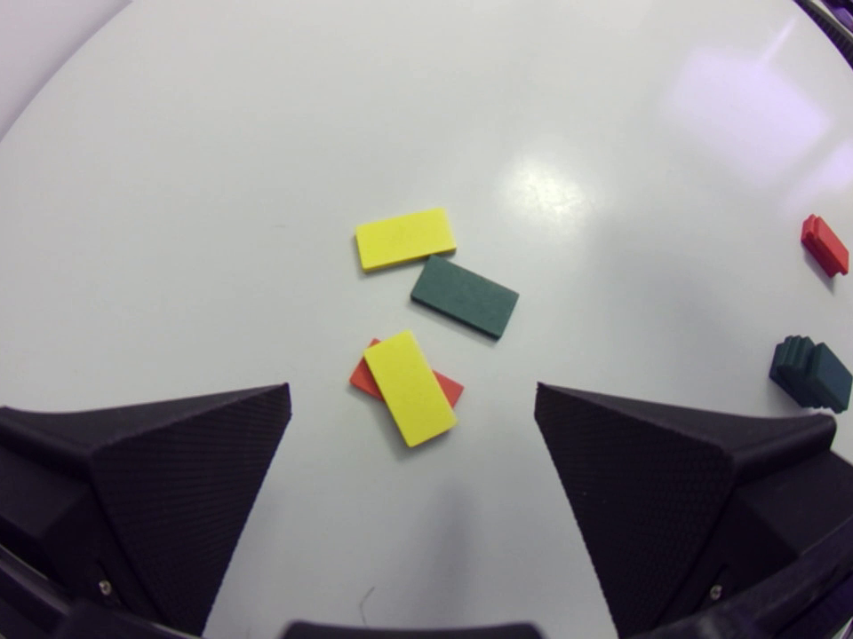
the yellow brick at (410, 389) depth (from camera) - 0.152 meters
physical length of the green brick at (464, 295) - 0.042 meters
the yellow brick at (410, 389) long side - 0.042 meters
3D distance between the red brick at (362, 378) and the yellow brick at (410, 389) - 0.020 meters
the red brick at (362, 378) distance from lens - 0.159 meters
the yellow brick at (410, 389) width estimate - 0.021 meters
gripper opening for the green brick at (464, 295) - 0.022 meters
